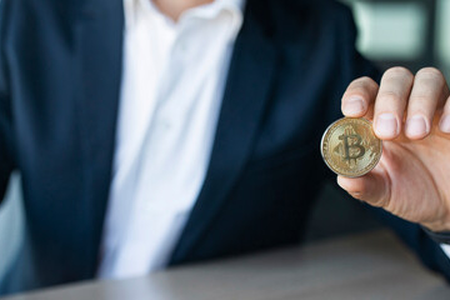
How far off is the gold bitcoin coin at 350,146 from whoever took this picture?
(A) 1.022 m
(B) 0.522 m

(B) 0.522 m

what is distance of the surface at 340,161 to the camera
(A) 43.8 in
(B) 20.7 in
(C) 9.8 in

(B) 20.7 in

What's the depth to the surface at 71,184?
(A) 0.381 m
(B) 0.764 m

(B) 0.764 m

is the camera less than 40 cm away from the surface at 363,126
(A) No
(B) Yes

(A) No

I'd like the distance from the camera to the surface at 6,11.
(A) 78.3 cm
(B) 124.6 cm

(A) 78.3 cm

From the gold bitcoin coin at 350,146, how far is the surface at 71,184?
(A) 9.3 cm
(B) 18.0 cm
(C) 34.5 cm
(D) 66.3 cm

(C) 34.5 cm

